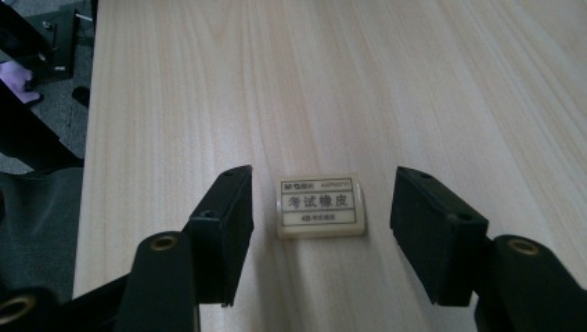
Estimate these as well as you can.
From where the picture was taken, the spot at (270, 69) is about fifteen centimetres away.
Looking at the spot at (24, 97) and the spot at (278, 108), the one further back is the spot at (24, 97).
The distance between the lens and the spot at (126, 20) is seventeen centimetres.
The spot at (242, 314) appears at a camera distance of eleven centimetres.
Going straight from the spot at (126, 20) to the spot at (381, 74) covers fourteen centimetres.
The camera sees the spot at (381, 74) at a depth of fifteen centimetres.
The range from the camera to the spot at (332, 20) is sixteen centimetres.
